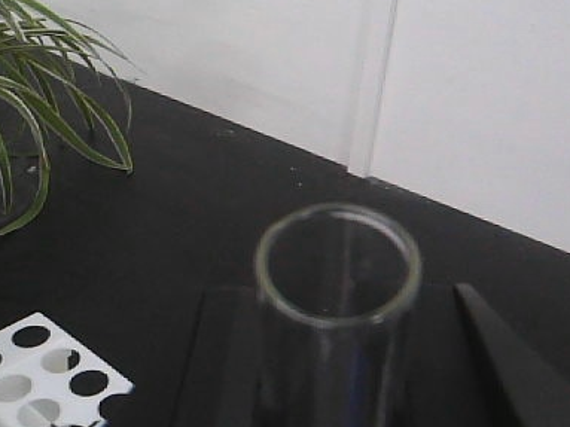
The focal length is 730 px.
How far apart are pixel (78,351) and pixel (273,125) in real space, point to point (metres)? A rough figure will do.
It's about 0.57 m.
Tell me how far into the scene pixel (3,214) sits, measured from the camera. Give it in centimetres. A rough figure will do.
Around 78 cm.
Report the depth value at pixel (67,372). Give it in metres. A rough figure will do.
Estimated at 0.47 m.
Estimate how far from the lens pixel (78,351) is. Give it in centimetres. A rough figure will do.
It's 49 cm away.
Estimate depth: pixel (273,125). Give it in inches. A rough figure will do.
I'd estimate 40 in.
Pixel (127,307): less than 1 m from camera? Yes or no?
yes
